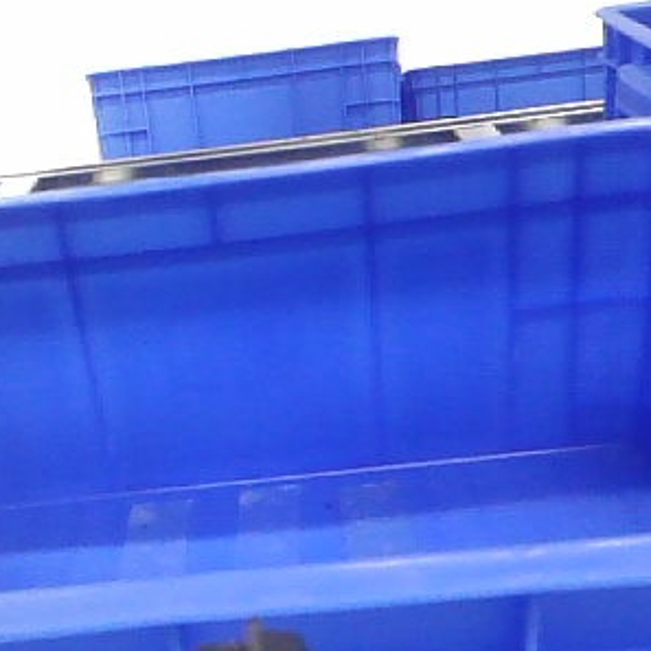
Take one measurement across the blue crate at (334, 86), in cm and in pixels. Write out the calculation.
Actual size ~ 42.7 cm
Edge pixels: (98, 117), (400, 79)
Size in pixels = sqrt((400 - 98)**2 + (117 - 79)**2) = 304 px
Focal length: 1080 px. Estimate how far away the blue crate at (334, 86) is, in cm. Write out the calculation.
Depth = focal length * actual size / size in pixels = 1080 * 42.7 / 304 = 151.7 cm
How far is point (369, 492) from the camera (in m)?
0.532
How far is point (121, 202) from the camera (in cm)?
48.8
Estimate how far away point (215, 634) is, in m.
0.211
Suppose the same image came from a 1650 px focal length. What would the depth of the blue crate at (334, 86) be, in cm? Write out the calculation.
Depth = focal length * actual size / size in pixels = 1650 * 42.7 / 304 = 231.8 cm
